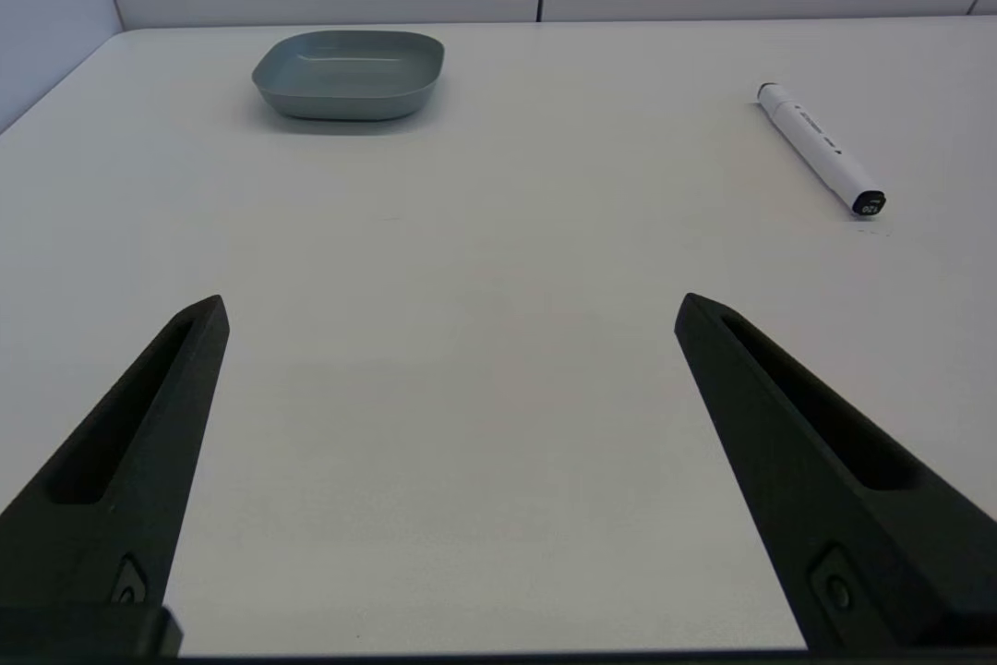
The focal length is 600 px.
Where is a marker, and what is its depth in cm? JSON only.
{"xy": [820, 147], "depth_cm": 34.7}
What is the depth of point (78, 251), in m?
0.314
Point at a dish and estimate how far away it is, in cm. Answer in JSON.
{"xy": [350, 74], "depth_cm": 46.1}
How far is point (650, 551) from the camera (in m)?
0.185
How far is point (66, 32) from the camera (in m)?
0.493
